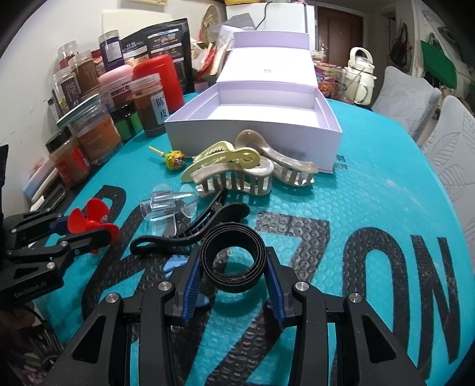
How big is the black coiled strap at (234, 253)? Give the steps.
Actual size ≈ 4.1 cm
Opposite edges: (216, 287), (249, 227)
Size in the image = √((249 - 216)² + (287 - 227)²) = 68 px
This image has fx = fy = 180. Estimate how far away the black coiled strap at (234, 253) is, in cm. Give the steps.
Depth = focal length × actual size / size in the image = 180 × 4.1 / 68 = 10.9 cm
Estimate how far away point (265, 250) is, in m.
0.104
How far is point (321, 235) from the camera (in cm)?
14.9
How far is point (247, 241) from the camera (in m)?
0.116
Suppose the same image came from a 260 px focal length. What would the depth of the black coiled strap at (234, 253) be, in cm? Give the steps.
Depth = focal length × actual size / size in the image = 260 × 4.1 / 68 = 15.7 cm
